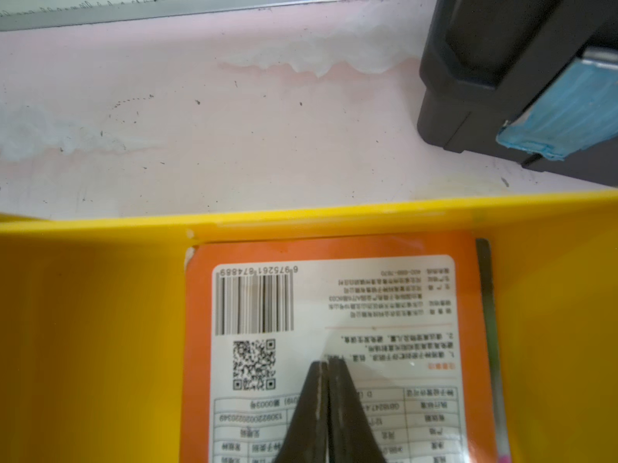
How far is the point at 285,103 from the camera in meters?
0.282

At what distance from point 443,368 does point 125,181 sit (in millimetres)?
355

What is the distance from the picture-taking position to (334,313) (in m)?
0.097

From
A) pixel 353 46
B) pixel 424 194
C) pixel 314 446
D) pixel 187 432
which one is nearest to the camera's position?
pixel 314 446

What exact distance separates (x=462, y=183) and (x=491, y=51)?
0.441 feet

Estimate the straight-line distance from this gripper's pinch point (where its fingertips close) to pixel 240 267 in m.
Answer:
0.049

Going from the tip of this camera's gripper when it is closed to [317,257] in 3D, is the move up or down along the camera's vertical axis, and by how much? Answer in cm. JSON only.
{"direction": "up", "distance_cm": 4.0}

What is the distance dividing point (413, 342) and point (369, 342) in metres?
0.016

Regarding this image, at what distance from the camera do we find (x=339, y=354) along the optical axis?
0.095m

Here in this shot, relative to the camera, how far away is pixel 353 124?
263 millimetres

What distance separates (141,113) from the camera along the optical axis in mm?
318

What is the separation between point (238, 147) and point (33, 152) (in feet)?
0.897

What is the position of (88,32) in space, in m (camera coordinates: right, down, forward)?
(-0.283, -0.239, 0.348)

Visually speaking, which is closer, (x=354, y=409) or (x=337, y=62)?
(x=354, y=409)

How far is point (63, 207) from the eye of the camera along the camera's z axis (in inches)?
12.83

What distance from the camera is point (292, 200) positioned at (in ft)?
0.885

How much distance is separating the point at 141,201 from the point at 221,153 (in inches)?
4.17

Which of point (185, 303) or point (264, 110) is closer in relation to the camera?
point (185, 303)

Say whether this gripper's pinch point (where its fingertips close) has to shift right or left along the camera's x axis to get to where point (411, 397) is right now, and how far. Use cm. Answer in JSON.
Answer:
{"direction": "right", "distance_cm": 3.1}

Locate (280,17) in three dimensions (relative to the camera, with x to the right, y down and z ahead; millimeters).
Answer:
(-31, -228, 294)

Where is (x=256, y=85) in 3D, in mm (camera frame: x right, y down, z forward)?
(-58, -152, 291)

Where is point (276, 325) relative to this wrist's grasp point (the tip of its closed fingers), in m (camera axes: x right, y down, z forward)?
(-0.018, -0.017, 0.001)

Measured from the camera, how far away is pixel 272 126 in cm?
28.2

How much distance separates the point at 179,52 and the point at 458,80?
1.053 feet

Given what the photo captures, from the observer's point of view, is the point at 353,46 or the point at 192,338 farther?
the point at 353,46

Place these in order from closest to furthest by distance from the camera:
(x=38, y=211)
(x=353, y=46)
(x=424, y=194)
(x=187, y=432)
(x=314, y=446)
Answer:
(x=314, y=446) → (x=187, y=432) → (x=424, y=194) → (x=353, y=46) → (x=38, y=211)

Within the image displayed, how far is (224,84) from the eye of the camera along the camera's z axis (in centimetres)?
29.9
